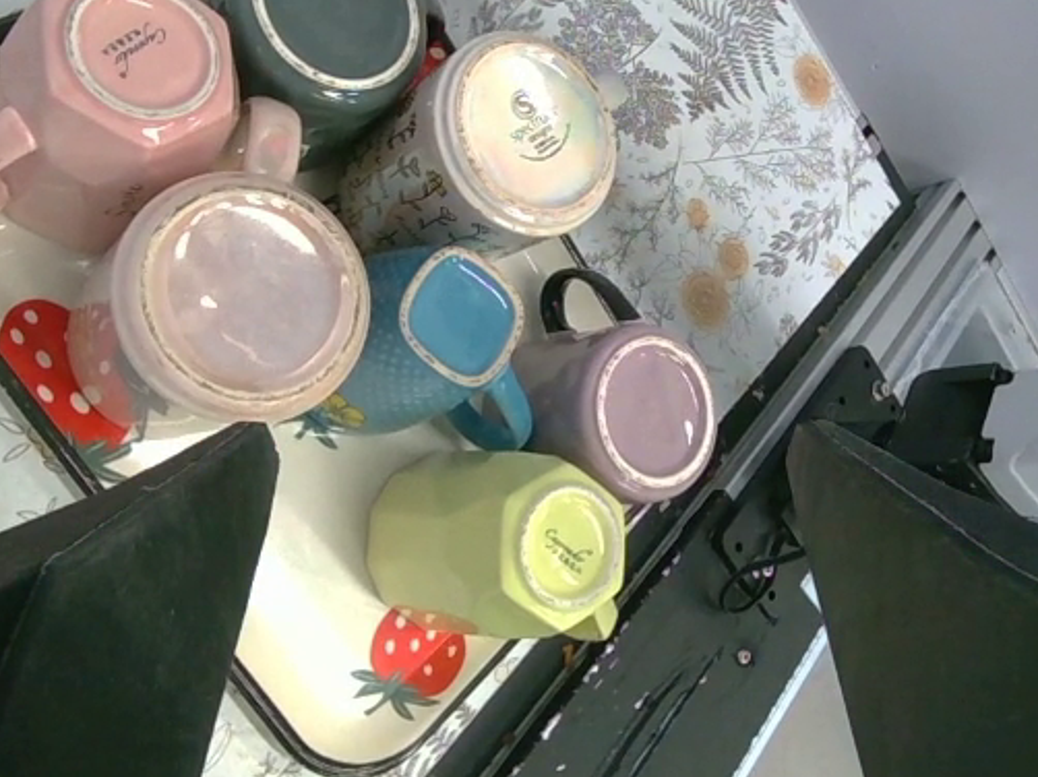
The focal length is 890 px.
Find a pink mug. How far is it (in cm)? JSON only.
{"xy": [110, 122], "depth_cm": 27.9}
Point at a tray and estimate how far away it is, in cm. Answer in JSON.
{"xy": [323, 639], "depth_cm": 39.7}
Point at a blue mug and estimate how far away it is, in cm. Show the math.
Pixel: (445, 306)
Endpoints: (421, 423), (441, 248)
Span in pixels = sqrt((441 - 421)**2 + (423 - 248)**2) = 176 px
Actual span ~ 7.1 cm
Depth = focal length * actual span / span in pixels = 890 * 7.1 / 176 = 35.9 cm
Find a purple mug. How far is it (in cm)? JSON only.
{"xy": [615, 381], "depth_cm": 40.3}
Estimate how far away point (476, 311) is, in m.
0.347
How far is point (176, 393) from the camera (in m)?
0.275
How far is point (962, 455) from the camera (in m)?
0.460
